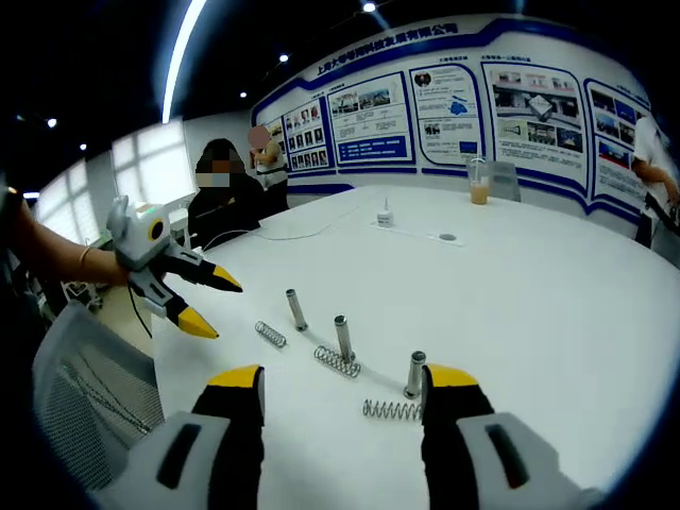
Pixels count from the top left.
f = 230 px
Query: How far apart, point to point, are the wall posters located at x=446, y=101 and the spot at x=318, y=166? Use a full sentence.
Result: Between the wall posters located at x=446, y=101 and the spot at x=318, y=166, the distance is 215.0 cm.
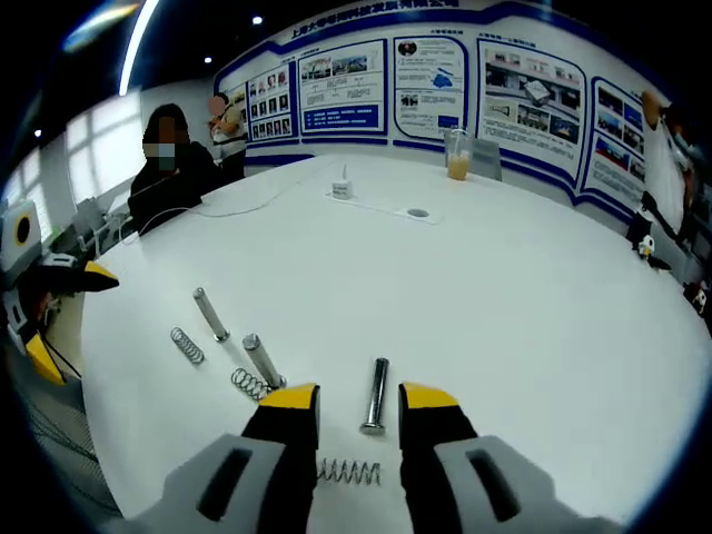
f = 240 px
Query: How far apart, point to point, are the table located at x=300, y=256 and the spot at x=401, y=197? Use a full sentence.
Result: Between the table located at x=300, y=256 and the spot at x=401, y=197, the distance is 29.8 cm.
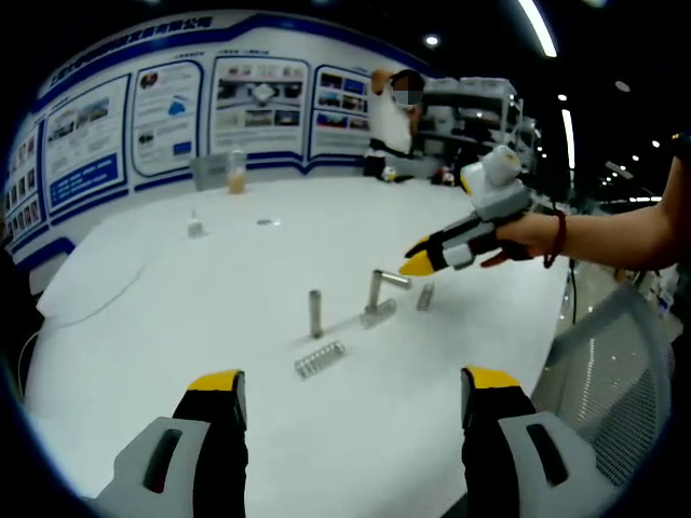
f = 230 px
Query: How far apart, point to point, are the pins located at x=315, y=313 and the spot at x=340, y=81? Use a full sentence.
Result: Between the pins located at x=315, y=313 and the spot at x=340, y=81, the distance is 264.6 cm.
